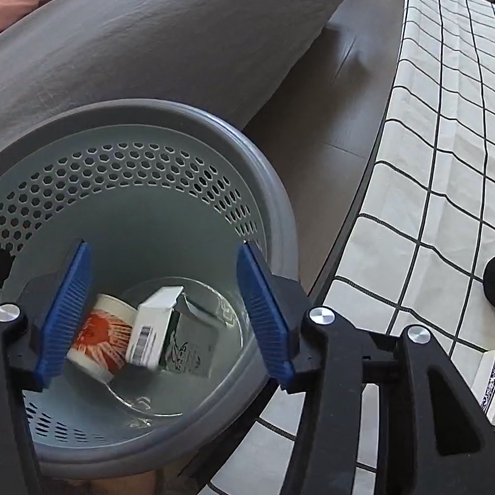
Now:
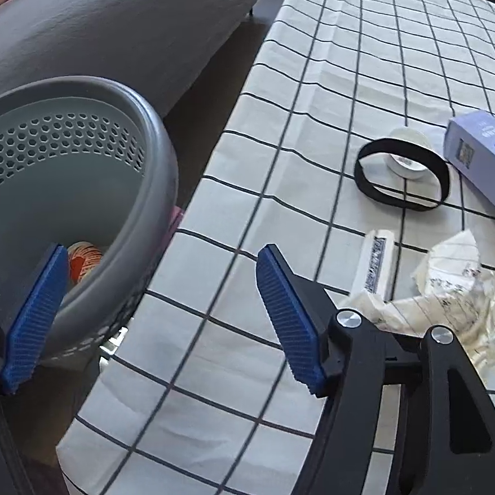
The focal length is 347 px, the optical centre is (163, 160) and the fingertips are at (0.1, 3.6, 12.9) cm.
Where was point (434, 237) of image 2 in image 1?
out of view
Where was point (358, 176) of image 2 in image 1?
[487, 280]
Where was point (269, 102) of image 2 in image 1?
[407, 176]
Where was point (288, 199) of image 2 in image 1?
[422, 311]
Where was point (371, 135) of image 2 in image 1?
out of view
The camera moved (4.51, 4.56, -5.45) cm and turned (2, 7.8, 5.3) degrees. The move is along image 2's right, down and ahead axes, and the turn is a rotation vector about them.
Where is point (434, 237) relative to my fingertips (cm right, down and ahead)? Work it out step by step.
In image 1: out of view, so can't triangulate
Estimated depth ≈ 15.9 cm
Right of the camera ≈ 16.5 cm
Down from the camera ≈ 4.6 cm
From the fingertips = (right, down, depth) − fingertips = (16.5, 4.6, 15.9) − (0.1, 3.6, 12.9) = (16.4, 1.0, 3.0) cm
Would the fingertips close on that exact spot? no
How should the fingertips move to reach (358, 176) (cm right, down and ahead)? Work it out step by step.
In image 1: (487, 280)
Lens distortion: too large to triangulate
Estimated depth ≈ 19.1 cm
Right of the camera ≈ 12.1 cm
Down from the camera ≈ 1.0 cm
From the fingertips = (right, down, depth) − fingertips = (12.1, 1.0, 19.1) − (0.1, 3.6, 12.9) = (12.0, -2.6, 6.2) cm
Would the fingertips close on that exact spot? no
